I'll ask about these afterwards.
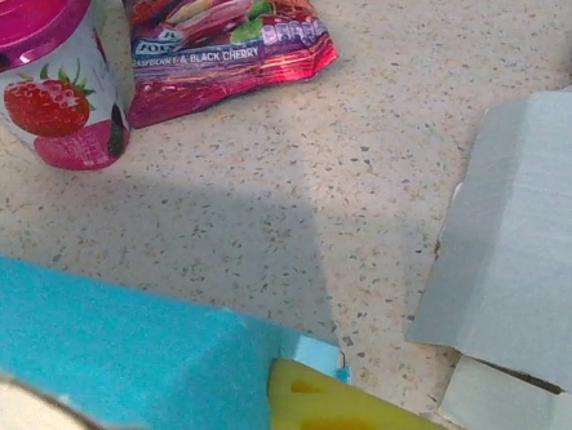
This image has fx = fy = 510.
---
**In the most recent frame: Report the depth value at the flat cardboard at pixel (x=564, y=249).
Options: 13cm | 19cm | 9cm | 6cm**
19cm

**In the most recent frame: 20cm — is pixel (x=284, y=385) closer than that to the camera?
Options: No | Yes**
Yes

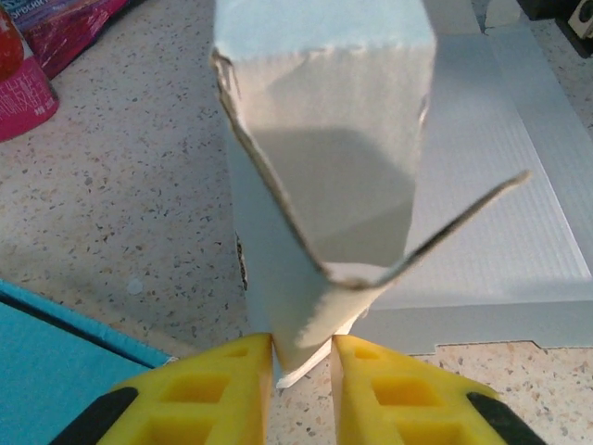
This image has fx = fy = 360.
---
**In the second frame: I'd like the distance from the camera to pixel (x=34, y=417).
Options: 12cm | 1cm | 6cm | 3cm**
12cm

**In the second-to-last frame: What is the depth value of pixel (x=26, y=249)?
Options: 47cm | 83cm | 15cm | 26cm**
26cm

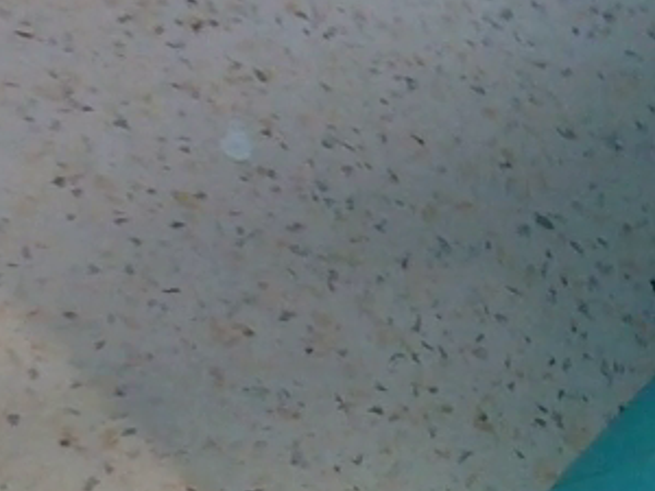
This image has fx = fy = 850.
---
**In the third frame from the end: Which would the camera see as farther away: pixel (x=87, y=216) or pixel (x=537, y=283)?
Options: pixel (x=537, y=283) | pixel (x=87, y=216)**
pixel (x=87, y=216)

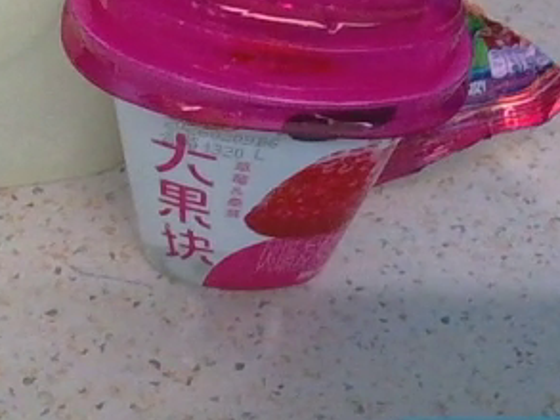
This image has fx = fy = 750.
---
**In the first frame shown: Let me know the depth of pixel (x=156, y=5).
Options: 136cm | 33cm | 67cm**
33cm

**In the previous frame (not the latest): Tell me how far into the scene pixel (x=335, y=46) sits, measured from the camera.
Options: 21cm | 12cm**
21cm

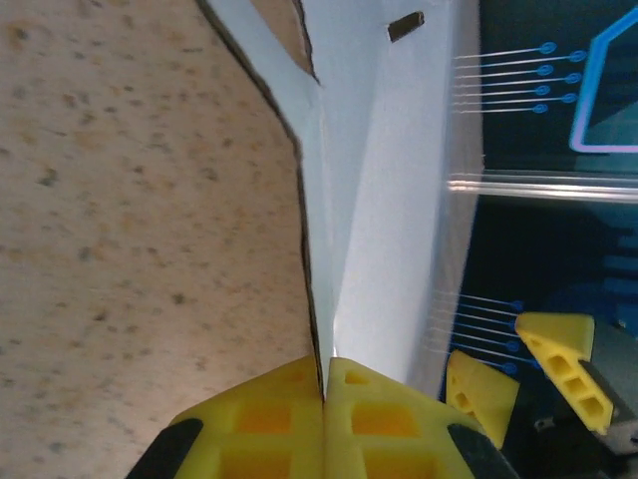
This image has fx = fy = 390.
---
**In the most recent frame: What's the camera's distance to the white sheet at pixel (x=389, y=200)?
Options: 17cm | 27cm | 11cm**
27cm

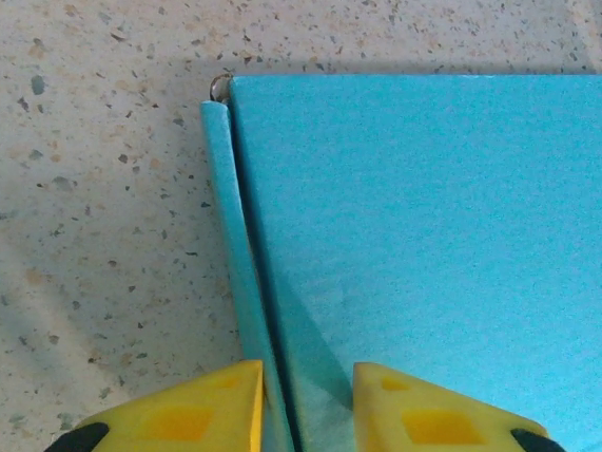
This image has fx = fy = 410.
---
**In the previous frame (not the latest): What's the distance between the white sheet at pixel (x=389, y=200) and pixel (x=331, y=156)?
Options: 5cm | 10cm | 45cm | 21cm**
10cm

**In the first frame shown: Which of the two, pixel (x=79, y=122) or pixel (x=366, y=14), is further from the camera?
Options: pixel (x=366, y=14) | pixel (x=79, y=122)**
pixel (x=366, y=14)

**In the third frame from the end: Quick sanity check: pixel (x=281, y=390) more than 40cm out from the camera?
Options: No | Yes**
No

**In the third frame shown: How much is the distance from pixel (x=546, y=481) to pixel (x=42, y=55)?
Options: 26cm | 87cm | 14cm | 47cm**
14cm

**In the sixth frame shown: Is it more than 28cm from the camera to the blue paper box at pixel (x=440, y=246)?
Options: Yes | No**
No

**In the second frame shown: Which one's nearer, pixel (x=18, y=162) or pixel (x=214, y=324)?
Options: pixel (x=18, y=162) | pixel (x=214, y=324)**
pixel (x=214, y=324)

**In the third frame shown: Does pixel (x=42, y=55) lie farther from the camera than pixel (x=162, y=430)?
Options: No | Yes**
Yes

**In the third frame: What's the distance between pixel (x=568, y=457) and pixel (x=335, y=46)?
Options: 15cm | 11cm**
11cm

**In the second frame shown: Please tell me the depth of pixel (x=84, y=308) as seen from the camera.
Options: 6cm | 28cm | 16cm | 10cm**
16cm

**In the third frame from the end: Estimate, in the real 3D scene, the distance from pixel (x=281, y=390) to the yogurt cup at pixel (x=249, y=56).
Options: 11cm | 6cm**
11cm

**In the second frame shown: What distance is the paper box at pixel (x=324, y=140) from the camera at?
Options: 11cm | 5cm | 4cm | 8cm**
5cm

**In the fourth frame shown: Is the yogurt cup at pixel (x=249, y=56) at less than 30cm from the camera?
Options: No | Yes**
Yes

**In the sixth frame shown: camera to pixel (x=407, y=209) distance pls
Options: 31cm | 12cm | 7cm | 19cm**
12cm

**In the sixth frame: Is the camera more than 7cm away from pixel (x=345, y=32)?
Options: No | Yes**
Yes

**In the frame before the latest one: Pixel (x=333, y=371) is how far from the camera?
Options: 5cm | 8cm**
8cm

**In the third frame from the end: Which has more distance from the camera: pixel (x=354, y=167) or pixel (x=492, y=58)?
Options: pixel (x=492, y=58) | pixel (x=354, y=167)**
pixel (x=492, y=58)

